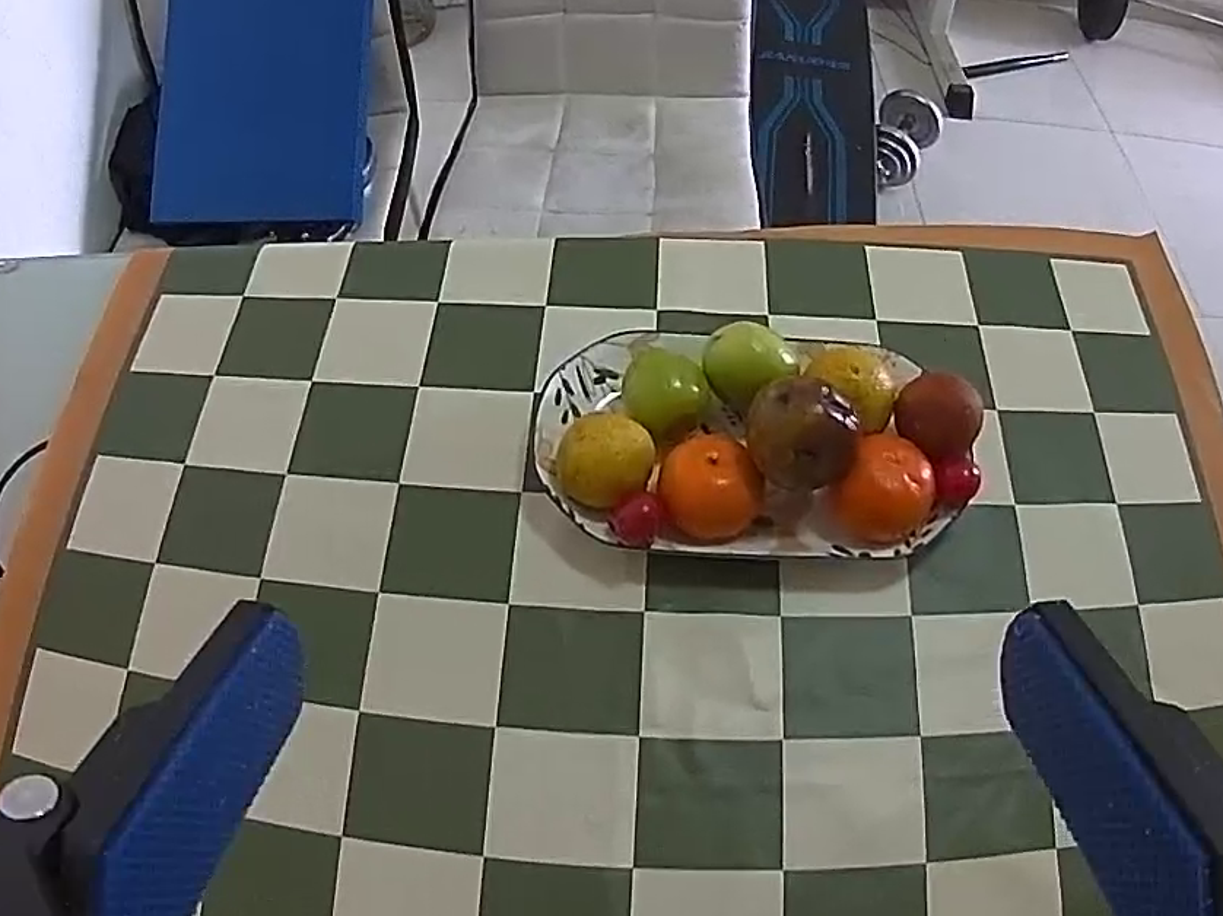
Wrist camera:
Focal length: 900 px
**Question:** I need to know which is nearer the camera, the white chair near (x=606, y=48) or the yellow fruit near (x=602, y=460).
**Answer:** yellow fruit

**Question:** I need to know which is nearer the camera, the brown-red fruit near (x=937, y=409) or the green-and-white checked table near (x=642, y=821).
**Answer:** green-and-white checked table

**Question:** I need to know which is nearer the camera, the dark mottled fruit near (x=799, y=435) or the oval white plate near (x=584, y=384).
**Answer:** dark mottled fruit

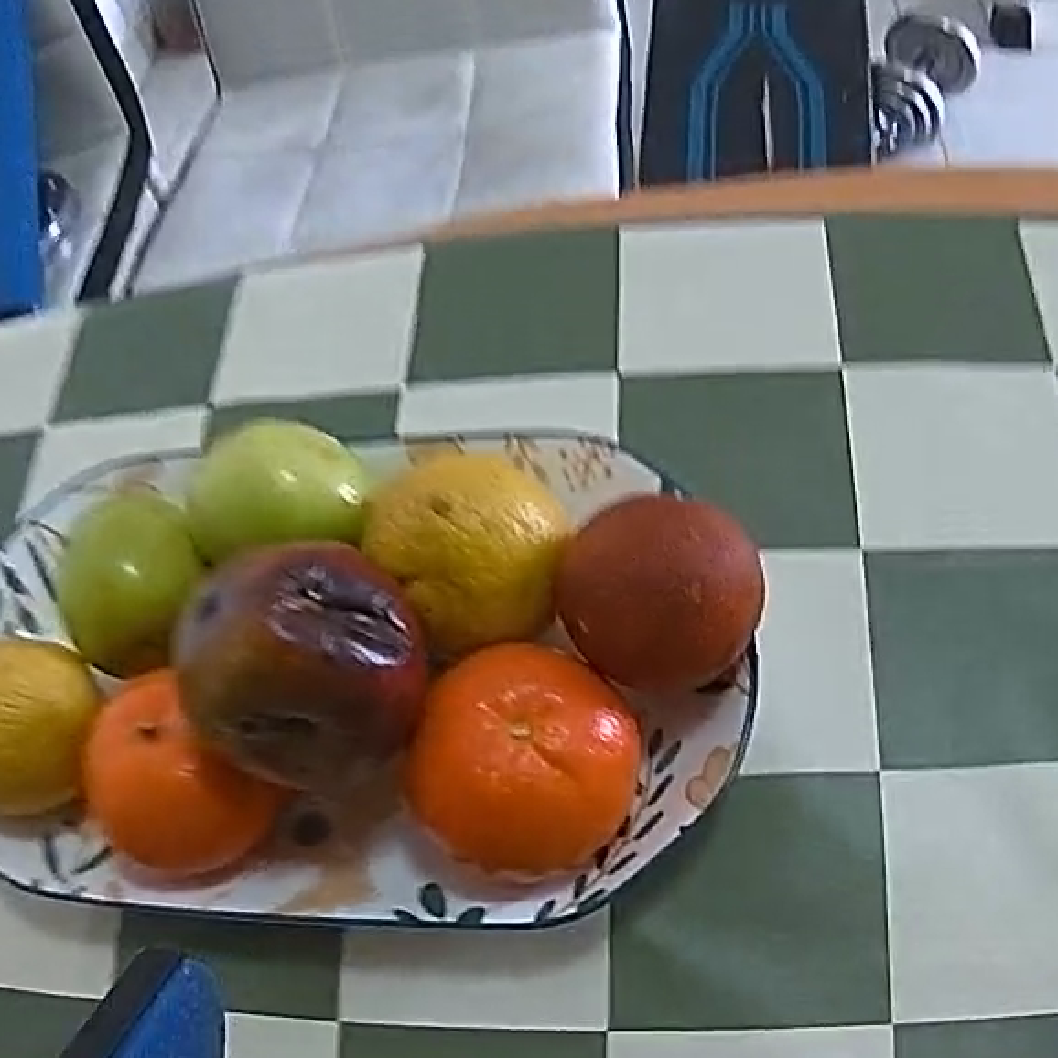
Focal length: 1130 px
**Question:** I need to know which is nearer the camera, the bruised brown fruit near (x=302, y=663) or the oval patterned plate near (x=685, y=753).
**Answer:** bruised brown fruit

